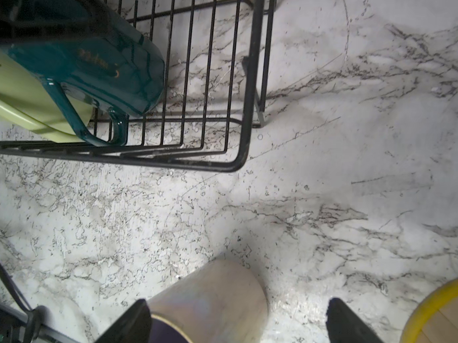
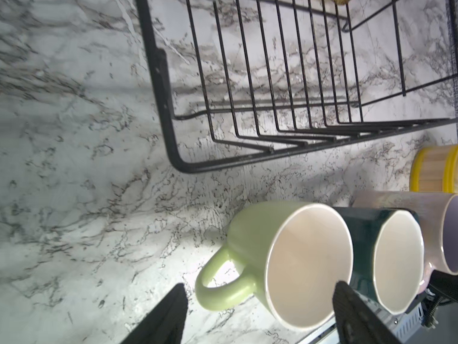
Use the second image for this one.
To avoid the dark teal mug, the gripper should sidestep left.
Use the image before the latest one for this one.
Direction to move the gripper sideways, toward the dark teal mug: left.
